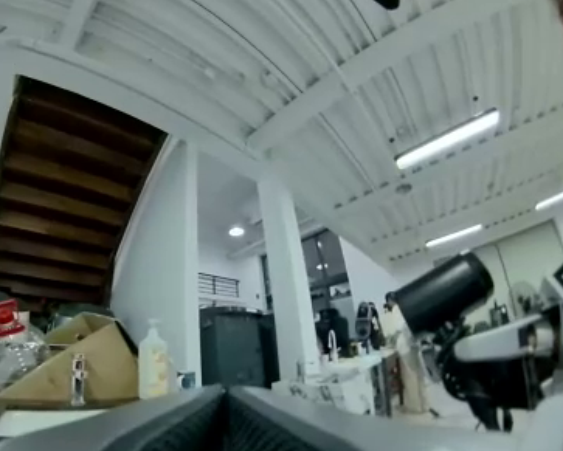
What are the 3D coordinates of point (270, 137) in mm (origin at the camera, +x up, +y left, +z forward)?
(801, 78, 2137)

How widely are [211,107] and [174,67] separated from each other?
0.468 m

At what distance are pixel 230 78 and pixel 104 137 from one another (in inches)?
44.44

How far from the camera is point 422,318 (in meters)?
0.283

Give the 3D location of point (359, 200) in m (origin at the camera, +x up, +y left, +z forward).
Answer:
(0.386, -1.171, 3.663)

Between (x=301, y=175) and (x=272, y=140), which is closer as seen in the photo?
(x=272, y=140)

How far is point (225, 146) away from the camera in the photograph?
6.582ft

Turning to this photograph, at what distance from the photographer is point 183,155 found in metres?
1.831

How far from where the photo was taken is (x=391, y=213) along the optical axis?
430.4cm

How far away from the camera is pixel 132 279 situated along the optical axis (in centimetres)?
182.8

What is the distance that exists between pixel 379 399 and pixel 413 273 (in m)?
4.619

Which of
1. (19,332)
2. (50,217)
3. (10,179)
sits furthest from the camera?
(50,217)

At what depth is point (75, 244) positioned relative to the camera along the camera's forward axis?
1.764 metres

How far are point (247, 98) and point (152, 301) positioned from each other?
1844 mm

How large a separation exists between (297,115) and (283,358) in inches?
78.31

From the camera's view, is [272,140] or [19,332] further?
[272,140]

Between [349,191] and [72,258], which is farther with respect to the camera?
[349,191]

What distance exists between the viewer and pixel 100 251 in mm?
1978

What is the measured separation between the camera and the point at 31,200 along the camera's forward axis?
4.234 feet

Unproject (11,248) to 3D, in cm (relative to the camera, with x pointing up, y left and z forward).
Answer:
(-8.1, 243.3, 126.1)

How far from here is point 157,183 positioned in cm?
206.3

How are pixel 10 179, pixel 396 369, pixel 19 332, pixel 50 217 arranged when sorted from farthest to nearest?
pixel 396 369, pixel 50 217, pixel 10 179, pixel 19 332

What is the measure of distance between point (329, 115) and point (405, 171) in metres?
1.615
